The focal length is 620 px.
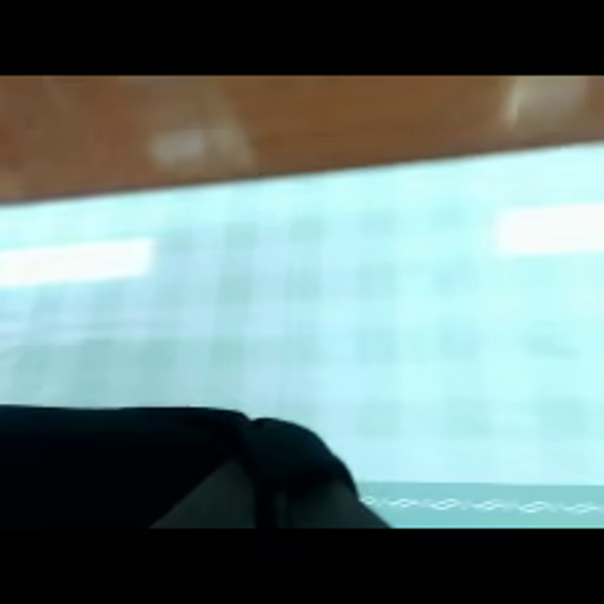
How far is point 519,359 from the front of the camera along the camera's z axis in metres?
0.56

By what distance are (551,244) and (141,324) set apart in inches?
16.98

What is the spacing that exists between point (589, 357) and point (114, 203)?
561mm

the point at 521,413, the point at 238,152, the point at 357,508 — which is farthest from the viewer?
the point at 238,152

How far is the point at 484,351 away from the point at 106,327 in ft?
1.32

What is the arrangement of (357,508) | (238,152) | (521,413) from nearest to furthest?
(357,508) < (521,413) < (238,152)

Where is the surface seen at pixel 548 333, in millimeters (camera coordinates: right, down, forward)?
(261, -2, 565)

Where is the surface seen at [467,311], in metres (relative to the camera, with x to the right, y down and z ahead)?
(0.198, -0.023, 0.594)

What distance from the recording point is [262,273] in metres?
0.68

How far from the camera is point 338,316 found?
2.055ft

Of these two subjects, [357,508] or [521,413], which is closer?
[357,508]

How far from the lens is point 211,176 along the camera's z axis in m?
0.76

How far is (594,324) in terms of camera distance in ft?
1.83

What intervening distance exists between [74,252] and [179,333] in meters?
0.20

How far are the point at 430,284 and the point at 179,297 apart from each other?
270 mm

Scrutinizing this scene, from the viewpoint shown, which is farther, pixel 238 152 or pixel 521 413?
pixel 238 152

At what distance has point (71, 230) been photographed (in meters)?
0.78

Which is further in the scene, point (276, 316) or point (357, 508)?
point (276, 316)

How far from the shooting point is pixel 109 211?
30.57 inches

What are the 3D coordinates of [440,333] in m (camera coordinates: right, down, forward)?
(0.171, -0.002, 0.590)

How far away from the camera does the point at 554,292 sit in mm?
581

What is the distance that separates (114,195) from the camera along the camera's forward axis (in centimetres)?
78.7

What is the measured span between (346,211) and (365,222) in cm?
2.7
